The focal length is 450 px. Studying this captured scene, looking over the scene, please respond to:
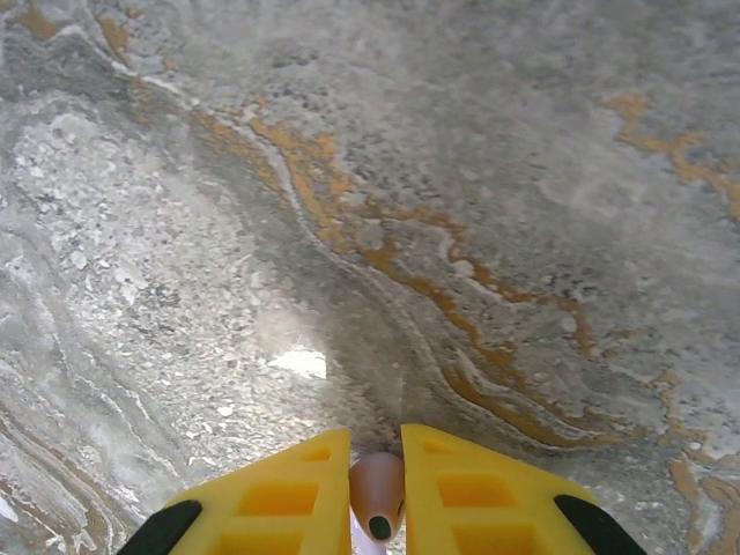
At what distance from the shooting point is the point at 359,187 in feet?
0.252

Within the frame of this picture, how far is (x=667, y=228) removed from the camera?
0.068 meters

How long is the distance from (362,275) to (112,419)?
0.260 feet

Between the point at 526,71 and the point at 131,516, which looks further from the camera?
the point at 131,516

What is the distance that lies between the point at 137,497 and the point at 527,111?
0.135 meters

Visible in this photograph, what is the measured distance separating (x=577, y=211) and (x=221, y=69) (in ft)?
0.204

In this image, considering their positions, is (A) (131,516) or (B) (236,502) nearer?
(B) (236,502)

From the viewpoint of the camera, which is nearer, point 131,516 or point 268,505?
point 268,505

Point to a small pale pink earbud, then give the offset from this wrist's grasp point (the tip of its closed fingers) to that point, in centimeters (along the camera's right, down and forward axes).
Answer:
[377,488], offset (0.0, 0.3, -1.1)

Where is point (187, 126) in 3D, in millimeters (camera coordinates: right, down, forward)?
(-33, -27, 80)

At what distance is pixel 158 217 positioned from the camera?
0.088 meters

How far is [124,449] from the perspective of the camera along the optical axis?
4.59 inches

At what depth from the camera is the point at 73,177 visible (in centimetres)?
8.9

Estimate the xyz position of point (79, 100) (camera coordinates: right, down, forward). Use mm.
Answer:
(-54, -33, 83)

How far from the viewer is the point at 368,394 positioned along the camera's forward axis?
0.093 m

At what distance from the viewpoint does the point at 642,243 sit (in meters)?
0.070

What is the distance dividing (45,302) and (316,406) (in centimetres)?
6.8

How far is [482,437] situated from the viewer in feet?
0.296
